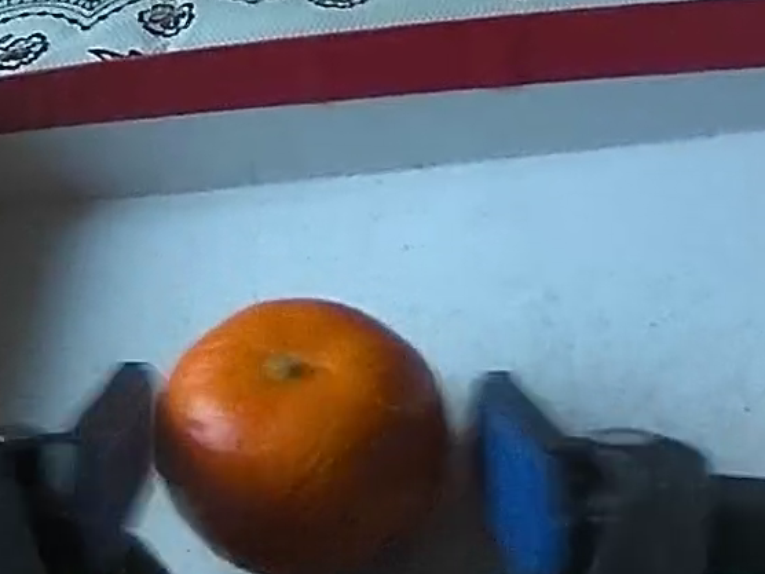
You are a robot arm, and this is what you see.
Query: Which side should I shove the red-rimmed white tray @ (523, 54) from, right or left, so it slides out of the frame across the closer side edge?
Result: left
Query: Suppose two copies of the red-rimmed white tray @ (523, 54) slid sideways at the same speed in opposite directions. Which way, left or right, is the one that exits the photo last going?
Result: left
